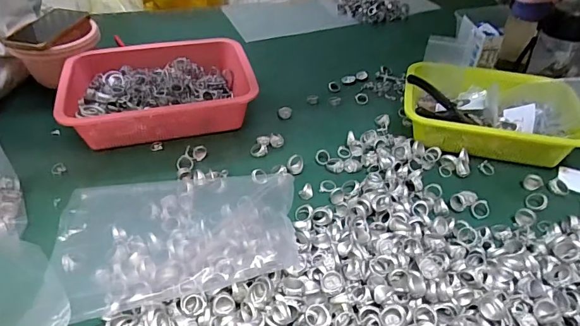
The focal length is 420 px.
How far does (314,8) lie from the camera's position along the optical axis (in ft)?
3.851

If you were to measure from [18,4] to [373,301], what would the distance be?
0.868 meters

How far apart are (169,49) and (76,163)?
270 millimetres

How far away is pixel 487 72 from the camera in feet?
2.626

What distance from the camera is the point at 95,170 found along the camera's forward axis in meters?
0.651

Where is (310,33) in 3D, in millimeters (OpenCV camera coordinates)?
(51, -322, 1058)

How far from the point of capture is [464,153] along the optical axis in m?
0.661

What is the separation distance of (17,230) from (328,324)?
0.416 metres

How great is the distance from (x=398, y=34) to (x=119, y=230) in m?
0.831

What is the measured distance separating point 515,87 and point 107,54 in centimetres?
73.7

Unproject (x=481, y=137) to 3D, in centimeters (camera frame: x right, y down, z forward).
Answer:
(30.6, -4.1, 67.7)

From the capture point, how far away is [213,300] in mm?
445

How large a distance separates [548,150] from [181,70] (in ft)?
2.049

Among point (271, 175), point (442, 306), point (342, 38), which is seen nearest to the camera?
point (442, 306)

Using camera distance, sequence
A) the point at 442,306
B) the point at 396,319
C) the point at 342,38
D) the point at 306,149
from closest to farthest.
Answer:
1. the point at 396,319
2. the point at 442,306
3. the point at 306,149
4. the point at 342,38

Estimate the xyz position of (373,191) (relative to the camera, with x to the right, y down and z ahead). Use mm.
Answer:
(116, 39, 591)

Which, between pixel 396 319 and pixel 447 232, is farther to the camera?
pixel 447 232

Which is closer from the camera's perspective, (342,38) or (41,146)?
(41,146)

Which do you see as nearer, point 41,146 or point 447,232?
point 447,232

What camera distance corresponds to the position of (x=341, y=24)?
3.583 feet

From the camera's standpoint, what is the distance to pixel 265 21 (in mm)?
1092

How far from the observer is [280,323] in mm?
420

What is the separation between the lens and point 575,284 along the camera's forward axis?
0.471 m
